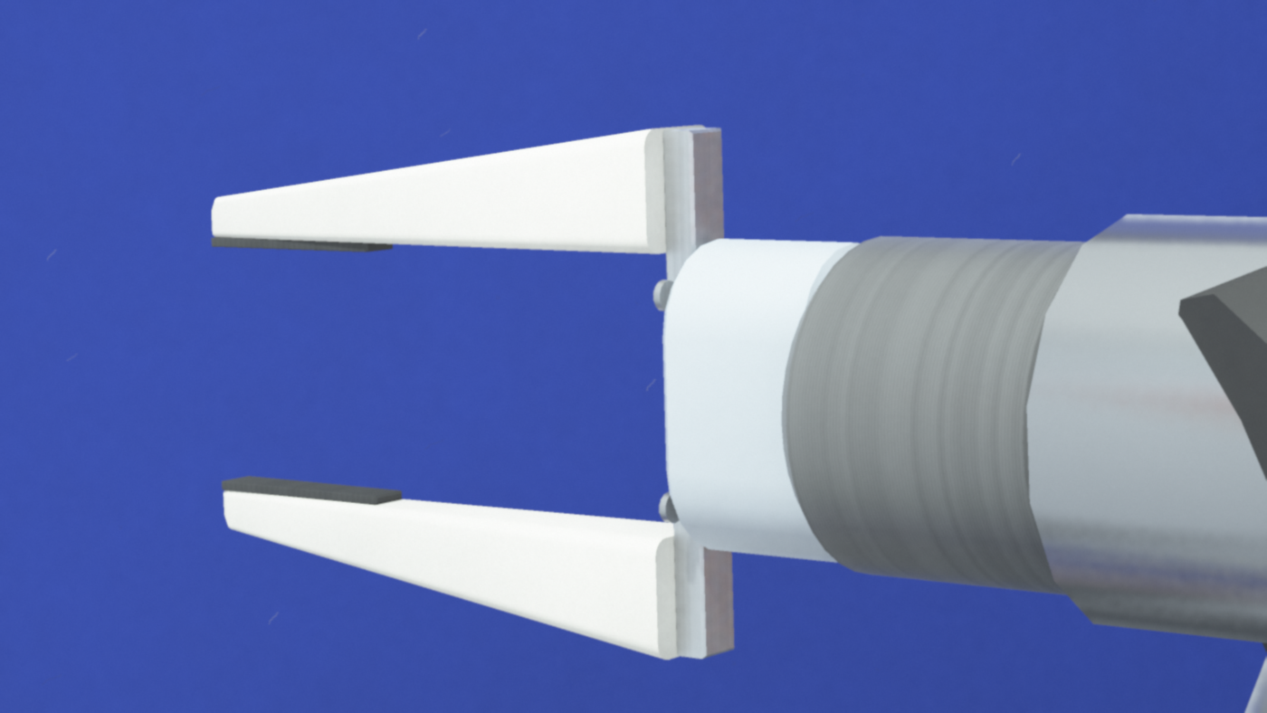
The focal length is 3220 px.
From the viewpoint of this photo, the spot at (x=979, y=442) is 0.46 meters away.
From the viewpoint of this photo, the spot at (x=104, y=620) is 1.56 meters away.
From the viewpoint of this photo, the spot at (x=54, y=518) is 1.57 meters away.
From the viewpoint of this photo, the spot at (x=276, y=409) is 1.58 meters away.
From the viewpoint of this photo, the spot at (x=705, y=381) is 0.50 meters away.
From the viewpoint of this photo, the spot at (x=527, y=259) is 1.60 meters away.
The depth of the spot at (x=47, y=354) is 1.59 meters.
The spot at (x=276, y=409) and the spot at (x=47, y=354) sit about 0.12 meters from each other.
